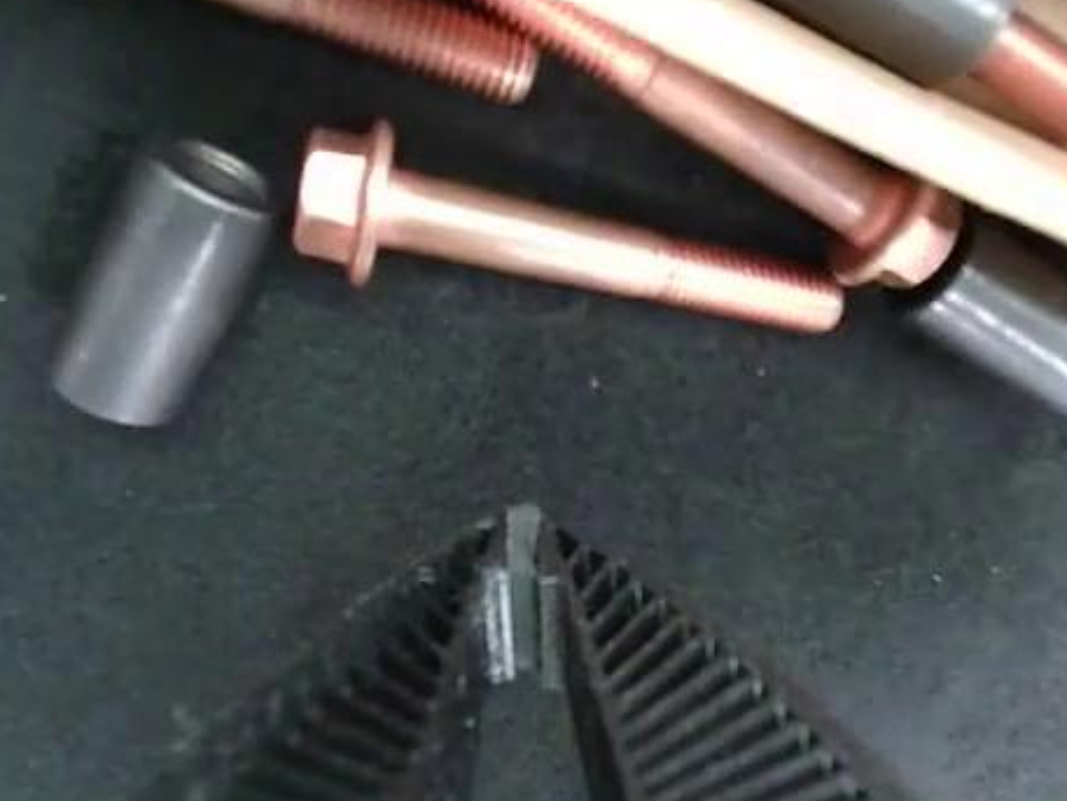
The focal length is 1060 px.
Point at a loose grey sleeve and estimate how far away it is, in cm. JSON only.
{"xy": [164, 281], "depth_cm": 12.2}
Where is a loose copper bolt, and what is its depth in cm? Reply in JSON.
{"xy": [533, 237], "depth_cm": 13.3}
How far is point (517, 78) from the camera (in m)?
0.129
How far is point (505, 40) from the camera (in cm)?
12.8
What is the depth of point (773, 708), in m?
0.099
